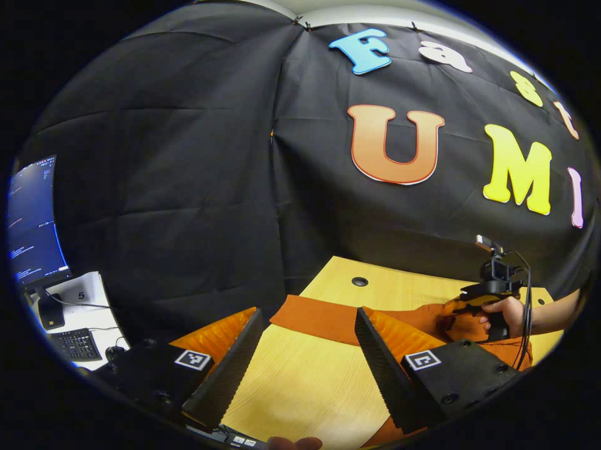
Find the real distance, not the image one, between pixel (349, 372) and pixel (314, 123). Roughly is fine. Spell it out. seven hundred seventy-four millimetres
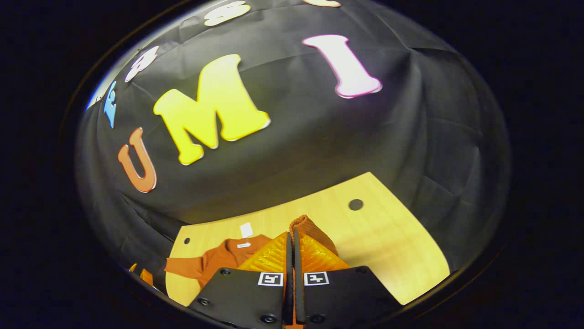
Find the real distance, not the image one, between pixel (318, 98) and pixel (280, 220). Roughly is fine. Spell it out. four hundred ninety-seven millimetres
